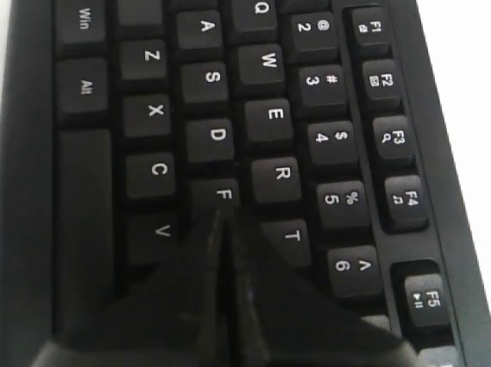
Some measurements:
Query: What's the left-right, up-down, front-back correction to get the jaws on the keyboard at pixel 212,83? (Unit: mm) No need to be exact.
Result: left by 3; up by 44; forward by 34
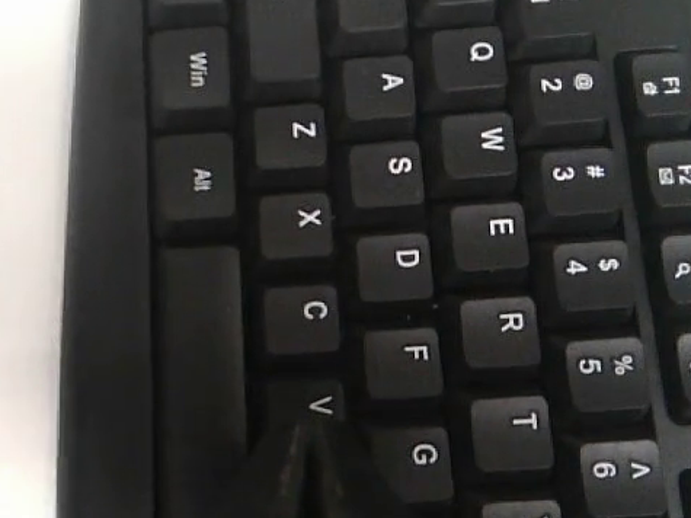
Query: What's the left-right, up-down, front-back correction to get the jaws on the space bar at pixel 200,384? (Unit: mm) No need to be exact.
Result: left by 21; up by 12; forward by 23
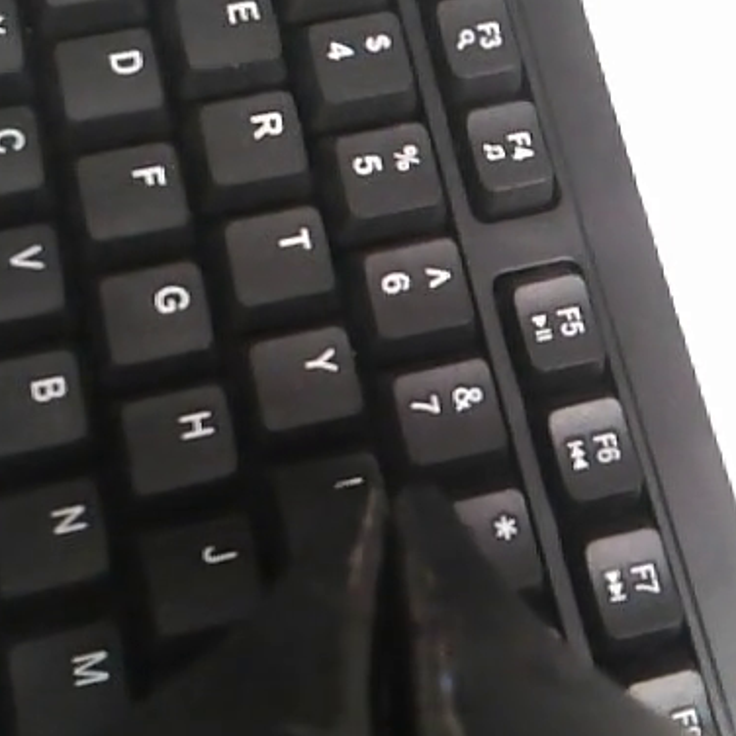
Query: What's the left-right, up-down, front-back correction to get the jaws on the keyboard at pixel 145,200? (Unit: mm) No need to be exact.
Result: left by 35; up by 43; forward by 39
